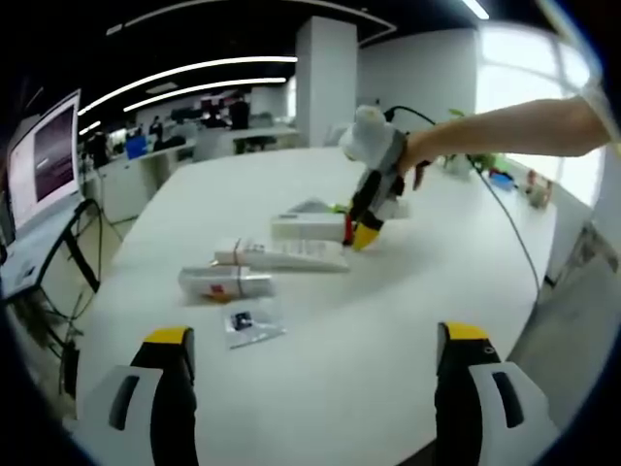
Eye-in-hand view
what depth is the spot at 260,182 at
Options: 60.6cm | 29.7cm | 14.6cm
60.6cm

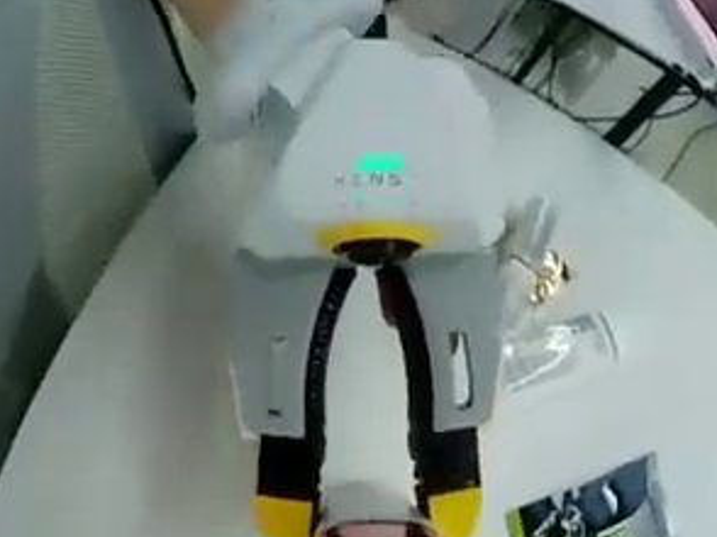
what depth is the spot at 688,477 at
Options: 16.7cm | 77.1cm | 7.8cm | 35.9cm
35.9cm

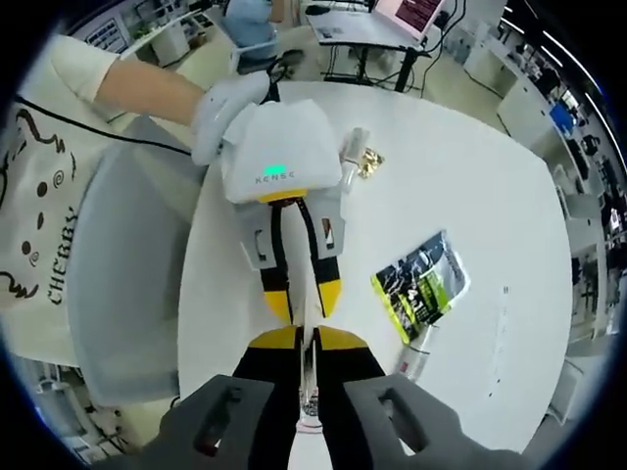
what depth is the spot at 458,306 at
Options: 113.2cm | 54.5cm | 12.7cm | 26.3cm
26.3cm

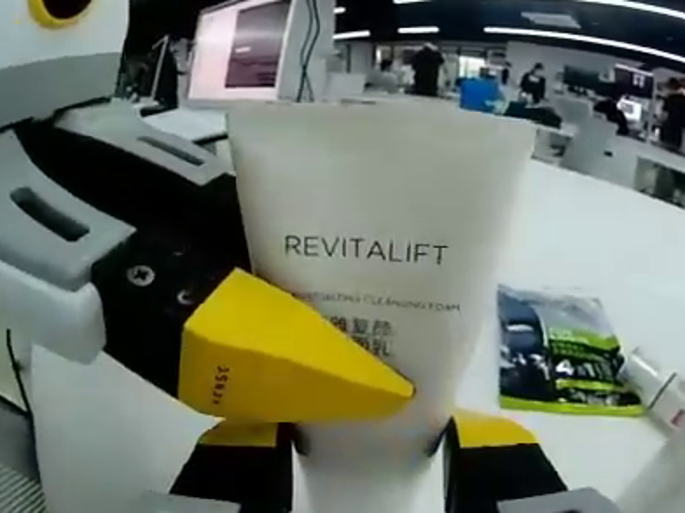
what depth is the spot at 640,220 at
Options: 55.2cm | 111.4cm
55.2cm

